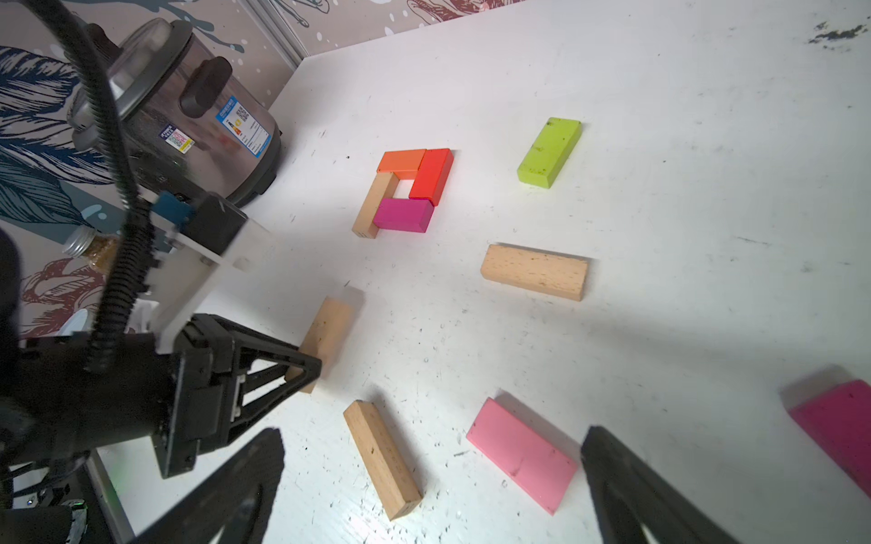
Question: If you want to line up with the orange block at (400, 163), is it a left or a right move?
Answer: left

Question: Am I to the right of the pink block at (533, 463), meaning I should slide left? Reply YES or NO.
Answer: NO

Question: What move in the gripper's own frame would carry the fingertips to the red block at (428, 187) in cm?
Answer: 0.8 left; 1.7 up; 25.1 forward

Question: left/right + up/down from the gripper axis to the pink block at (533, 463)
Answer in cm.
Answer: 5.7 right; 8.6 down

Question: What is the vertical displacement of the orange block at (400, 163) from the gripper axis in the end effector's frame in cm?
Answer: 3.3 up

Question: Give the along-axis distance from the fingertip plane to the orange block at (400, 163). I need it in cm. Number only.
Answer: 29.8

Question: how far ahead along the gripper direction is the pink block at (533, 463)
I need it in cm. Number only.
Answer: 5.0

